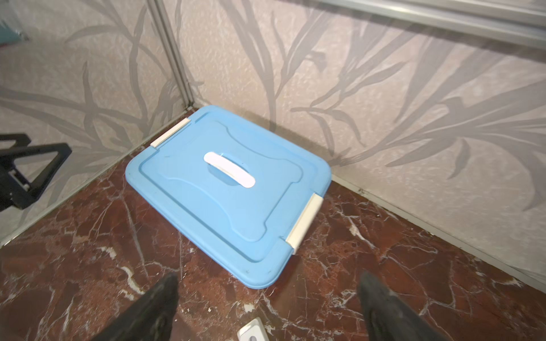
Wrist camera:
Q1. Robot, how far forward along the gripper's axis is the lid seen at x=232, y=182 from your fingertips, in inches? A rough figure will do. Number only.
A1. 9

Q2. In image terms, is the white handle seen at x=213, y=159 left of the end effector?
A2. yes

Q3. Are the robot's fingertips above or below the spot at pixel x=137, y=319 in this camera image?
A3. above

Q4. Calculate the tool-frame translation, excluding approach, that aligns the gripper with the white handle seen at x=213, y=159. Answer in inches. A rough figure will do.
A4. 4 to the left, then 2 down

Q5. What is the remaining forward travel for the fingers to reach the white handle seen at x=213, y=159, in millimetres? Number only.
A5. 277

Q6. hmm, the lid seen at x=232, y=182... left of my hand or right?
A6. left

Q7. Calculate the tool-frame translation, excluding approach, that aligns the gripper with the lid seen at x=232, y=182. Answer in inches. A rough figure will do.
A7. 2 to the left, then 3 down

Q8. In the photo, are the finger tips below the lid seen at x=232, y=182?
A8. yes

